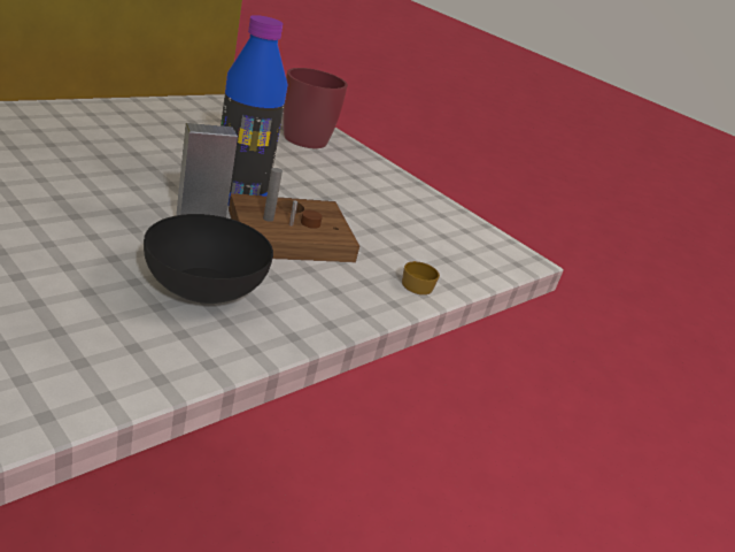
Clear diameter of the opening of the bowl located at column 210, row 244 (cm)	9.8
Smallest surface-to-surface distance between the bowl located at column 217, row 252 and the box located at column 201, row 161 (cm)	3.3
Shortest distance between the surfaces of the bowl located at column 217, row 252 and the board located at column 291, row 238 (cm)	1.6
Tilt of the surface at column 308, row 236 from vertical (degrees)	90
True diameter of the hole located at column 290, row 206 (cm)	2.8
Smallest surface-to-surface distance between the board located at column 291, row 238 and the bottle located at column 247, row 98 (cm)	0.5
